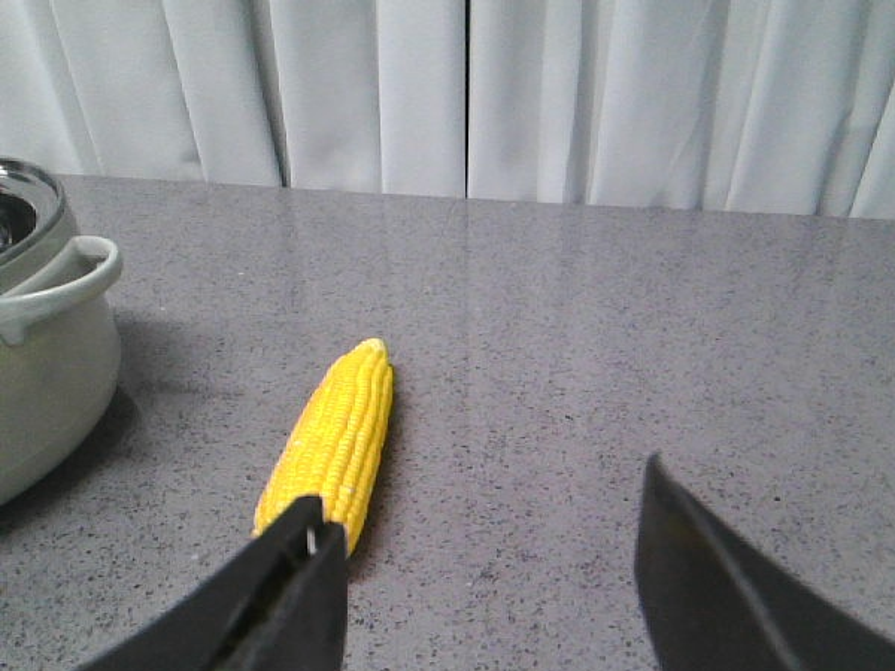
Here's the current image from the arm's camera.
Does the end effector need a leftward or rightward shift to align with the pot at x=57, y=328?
Left.

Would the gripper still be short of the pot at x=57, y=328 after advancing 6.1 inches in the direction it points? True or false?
True.

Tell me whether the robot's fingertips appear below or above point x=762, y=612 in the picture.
Above.

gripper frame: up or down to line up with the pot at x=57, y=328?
Down.

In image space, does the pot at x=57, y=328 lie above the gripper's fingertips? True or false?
True.

